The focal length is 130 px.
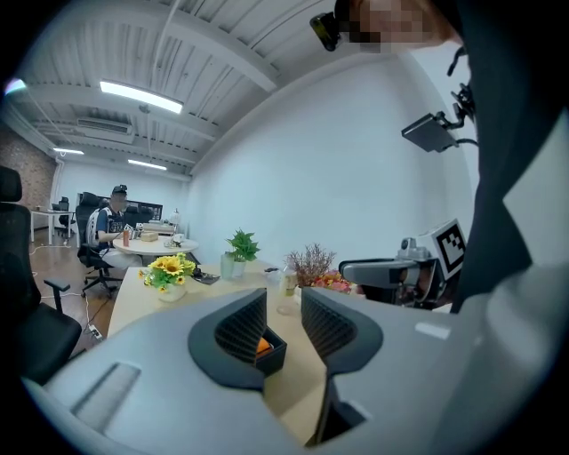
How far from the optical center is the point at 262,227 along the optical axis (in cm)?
134.7

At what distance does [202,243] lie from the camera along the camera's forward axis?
2.651 m

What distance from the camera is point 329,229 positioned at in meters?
0.896

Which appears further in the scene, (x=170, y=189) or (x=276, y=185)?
(x=170, y=189)

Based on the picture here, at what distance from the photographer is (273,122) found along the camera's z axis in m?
1.383

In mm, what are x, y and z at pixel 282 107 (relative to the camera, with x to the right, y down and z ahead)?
(-18, -1404, 1301)

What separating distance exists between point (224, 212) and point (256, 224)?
0.856 m

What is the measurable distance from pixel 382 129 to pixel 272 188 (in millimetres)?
1044

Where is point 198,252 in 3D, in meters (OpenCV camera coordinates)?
(-2.008, 0.661, 2.818)

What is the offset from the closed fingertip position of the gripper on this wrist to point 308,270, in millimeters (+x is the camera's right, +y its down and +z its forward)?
(90, 133, 412)

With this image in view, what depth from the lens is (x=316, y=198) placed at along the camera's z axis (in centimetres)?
97.6

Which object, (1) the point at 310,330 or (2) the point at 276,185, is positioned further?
(2) the point at 276,185

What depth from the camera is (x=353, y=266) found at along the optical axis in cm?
17.1

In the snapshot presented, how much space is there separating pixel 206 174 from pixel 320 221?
301.3cm

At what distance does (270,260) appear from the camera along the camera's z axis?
1237 mm

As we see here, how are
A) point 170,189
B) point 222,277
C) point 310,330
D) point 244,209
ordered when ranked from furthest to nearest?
point 170,189 > point 244,209 > point 222,277 > point 310,330

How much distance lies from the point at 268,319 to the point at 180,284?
373 mm

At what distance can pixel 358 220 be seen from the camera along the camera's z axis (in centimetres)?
77.1

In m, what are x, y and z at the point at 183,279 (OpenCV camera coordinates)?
(-0.367, 0.201, 0.404)

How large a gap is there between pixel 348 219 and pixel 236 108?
104.06 inches

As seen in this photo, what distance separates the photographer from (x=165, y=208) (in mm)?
3875

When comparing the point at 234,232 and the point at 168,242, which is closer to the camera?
the point at 168,242

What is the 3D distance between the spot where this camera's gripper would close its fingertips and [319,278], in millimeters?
415

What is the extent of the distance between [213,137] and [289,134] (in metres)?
2.123

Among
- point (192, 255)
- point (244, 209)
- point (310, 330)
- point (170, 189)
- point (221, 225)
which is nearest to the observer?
point (310, 330)

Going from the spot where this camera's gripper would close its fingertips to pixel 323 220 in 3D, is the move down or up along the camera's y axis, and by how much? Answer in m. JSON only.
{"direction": "up", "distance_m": 0.083}

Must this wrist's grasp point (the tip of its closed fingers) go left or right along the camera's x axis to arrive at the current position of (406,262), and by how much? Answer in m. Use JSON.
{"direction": "right", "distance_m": 0.156}
